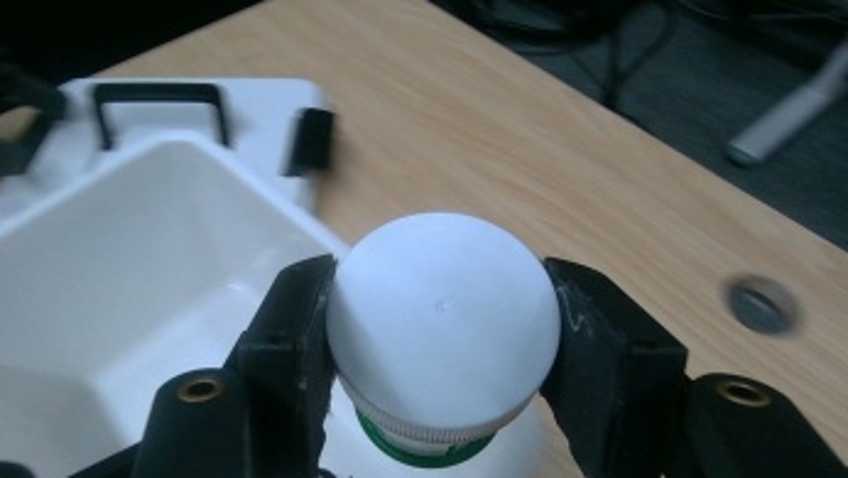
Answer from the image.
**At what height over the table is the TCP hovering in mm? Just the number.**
210

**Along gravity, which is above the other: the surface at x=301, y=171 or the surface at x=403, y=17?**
surface at x=301, y=171

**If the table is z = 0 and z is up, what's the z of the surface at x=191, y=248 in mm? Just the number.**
56

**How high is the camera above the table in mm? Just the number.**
307

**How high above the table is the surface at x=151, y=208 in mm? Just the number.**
94

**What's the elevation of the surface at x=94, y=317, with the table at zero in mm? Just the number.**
51

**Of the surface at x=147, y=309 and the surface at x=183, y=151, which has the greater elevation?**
surface at x=183, y=151

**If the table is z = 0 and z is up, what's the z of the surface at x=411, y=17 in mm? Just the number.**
0

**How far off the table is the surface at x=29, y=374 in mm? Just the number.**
46

